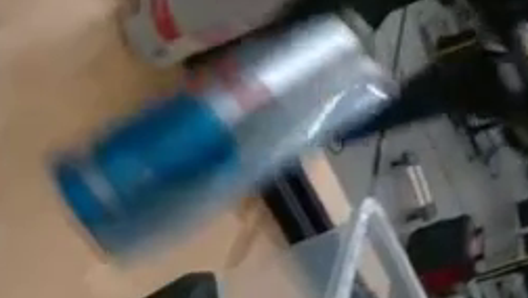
how long is the can
[cm]

13.1 cm

Measure the width of the can from the image. [cm]

4.8 cm

How far from the camera would you say the can is? [cm]

25.7 cm

